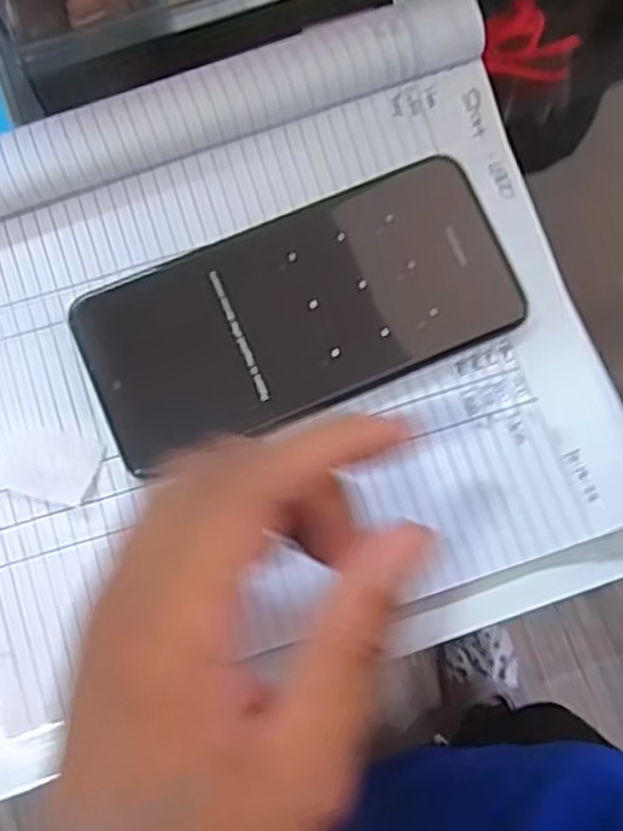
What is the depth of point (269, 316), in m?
0.305
